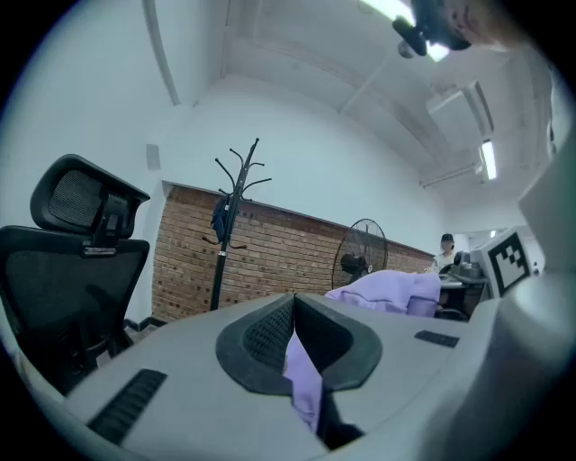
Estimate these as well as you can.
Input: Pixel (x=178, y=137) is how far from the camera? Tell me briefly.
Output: Roughly 921 mm from the viewpoint.
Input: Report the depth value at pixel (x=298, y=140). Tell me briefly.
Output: 1286 mm or so.
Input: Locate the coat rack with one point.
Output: (x=229, y=221)
